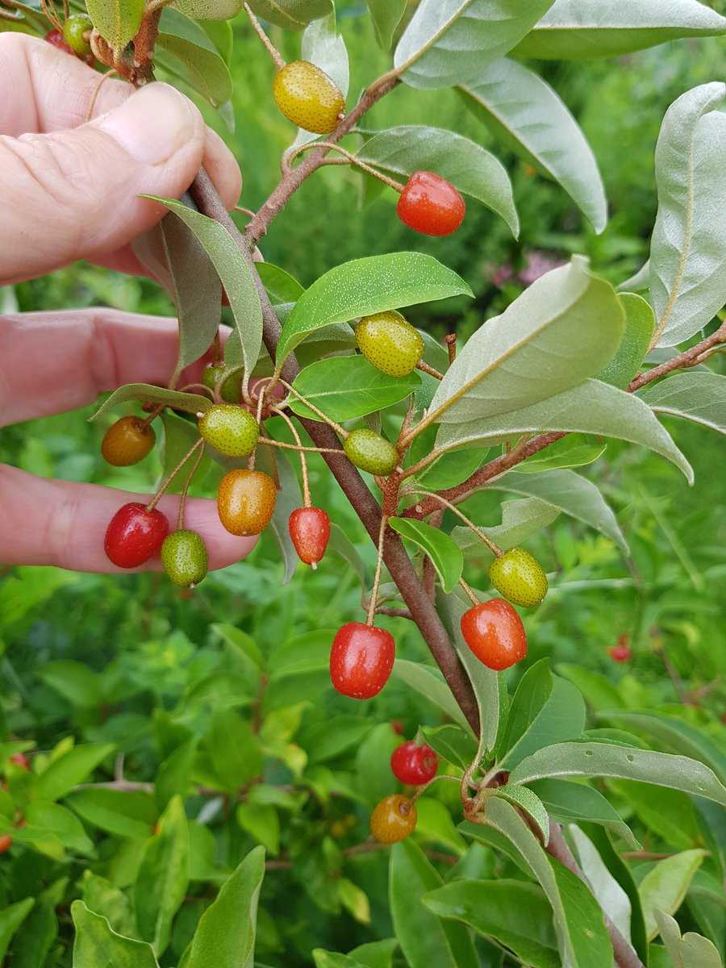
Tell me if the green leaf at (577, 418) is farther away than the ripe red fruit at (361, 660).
No.
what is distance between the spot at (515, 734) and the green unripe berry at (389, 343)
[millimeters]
It's about 93 mm.
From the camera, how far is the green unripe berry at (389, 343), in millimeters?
The green unripe berry at (389, 343) sits about 240 mm away.
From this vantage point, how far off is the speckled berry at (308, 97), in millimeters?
257 mm or so.
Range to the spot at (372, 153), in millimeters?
273 mm.
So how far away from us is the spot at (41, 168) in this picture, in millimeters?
It's about 268 mm away.
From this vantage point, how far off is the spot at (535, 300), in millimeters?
Roughly 207 mm from the viewpoint.
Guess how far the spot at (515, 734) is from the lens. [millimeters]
Roughly 277 mm from the viewpoint.
